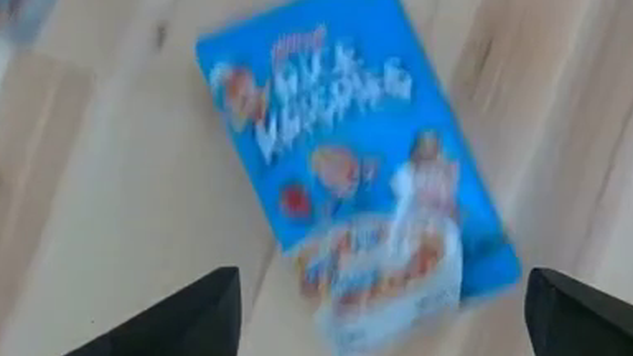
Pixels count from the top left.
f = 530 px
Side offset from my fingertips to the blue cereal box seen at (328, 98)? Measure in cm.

Left 1.4 cm

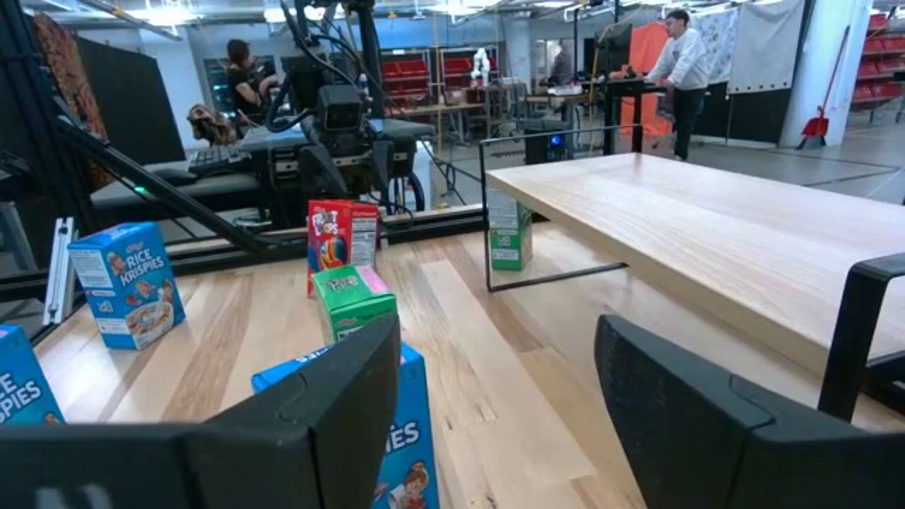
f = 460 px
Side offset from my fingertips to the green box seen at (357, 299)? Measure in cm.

Left 7.6 cm

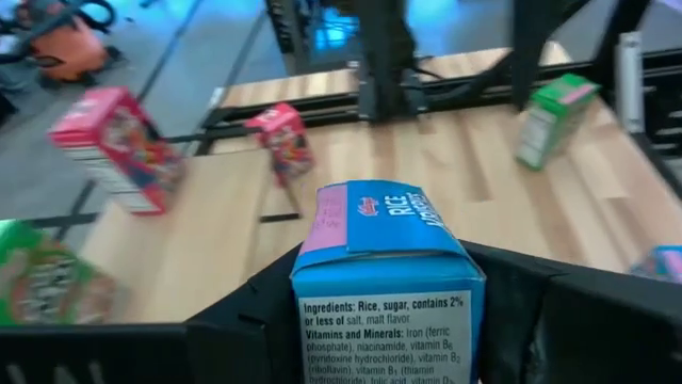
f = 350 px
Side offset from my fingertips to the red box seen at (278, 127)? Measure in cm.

Left 10.8 cm

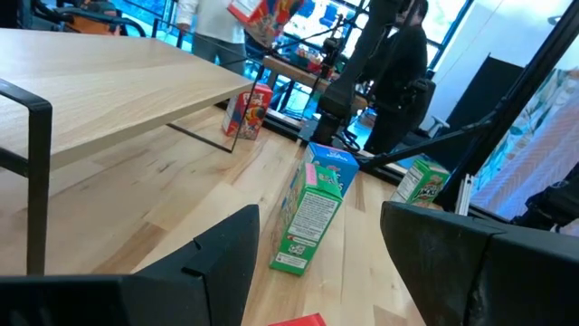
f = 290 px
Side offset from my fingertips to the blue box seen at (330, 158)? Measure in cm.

Right 4.3 cm

